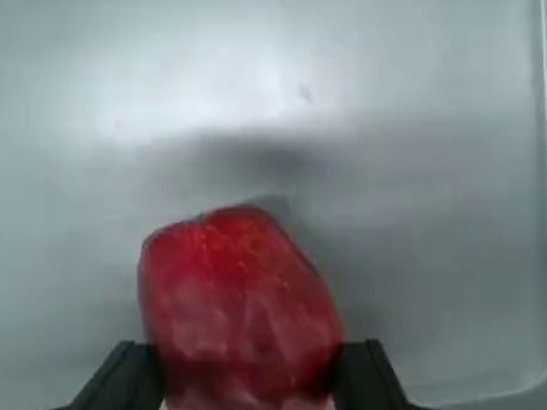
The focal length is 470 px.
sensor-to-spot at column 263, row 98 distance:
8.1 inches.
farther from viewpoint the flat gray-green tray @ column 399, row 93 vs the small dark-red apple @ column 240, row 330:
The flat gray-green tray.
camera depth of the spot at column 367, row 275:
8.7 inches.
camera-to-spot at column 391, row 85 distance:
8.1 inches.
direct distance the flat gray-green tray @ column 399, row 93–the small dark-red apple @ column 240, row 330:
5.2 inches.
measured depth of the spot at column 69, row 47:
7.9 inches.
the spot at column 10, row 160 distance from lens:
8.2 inches.
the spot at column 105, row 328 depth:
8.8 inches.
